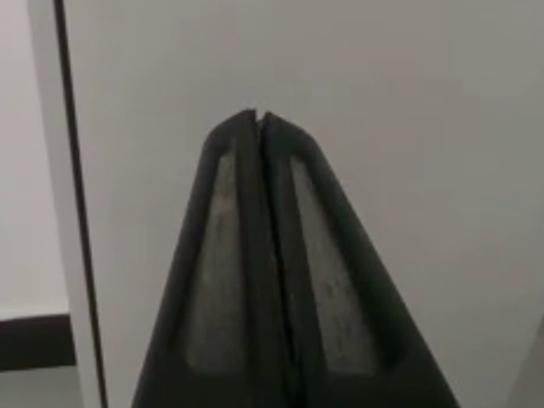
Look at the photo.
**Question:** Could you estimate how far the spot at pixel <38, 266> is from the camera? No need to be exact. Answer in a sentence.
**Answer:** That's 674 millimetres.

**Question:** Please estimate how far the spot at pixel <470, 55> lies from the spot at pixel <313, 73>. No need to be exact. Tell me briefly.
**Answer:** About 60 millimetres.

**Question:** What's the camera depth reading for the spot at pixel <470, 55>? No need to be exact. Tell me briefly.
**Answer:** Close to 288 millimetres.

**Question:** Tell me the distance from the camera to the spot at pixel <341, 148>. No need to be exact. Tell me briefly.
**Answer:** Approximately 301 millimetres.

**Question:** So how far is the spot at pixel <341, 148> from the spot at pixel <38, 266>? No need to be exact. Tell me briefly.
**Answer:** 448 millimetres or so.

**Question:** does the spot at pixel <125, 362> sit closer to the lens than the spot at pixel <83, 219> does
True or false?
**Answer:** False

